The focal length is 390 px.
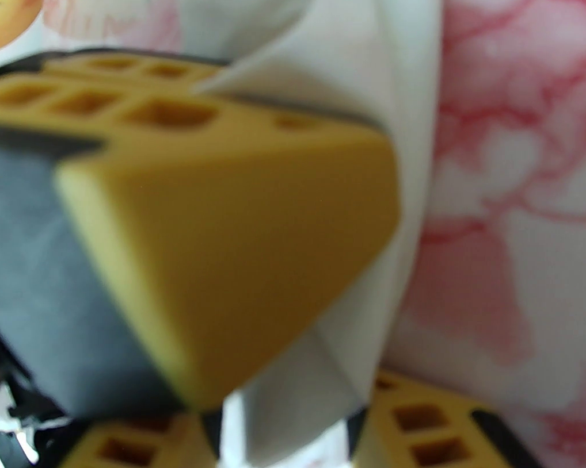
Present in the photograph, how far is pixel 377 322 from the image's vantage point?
66 mm

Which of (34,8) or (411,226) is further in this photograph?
(34,8)

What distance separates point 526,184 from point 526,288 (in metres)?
0.019

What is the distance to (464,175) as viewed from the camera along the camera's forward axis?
0.208 ft

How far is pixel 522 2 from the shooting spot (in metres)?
0.044

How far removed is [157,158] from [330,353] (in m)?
0.053

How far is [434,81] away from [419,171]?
0.054ft

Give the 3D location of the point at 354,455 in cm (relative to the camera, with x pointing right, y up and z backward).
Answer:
(1.5, -5.4, -8.0)

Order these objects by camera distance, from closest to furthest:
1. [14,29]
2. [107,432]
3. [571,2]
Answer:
[571,2] → [107,432] → [14,29]

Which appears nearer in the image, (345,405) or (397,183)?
(397,183)

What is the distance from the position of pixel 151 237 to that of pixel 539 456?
0.092m

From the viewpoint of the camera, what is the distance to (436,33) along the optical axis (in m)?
0.055

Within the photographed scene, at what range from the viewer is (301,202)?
3.9cm

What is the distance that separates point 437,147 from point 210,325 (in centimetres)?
5.1

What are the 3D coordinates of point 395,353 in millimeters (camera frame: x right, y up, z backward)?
(25, -29, -88)

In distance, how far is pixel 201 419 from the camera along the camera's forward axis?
71 mm

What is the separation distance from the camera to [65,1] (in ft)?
0.835

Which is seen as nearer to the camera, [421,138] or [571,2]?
[571,2]

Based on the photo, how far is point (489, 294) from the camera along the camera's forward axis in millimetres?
66

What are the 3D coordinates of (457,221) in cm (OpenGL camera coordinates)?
(3.1, 0.2, -6.7)

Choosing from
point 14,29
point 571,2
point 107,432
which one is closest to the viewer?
point 571,2

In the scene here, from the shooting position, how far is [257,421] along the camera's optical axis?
81 mm
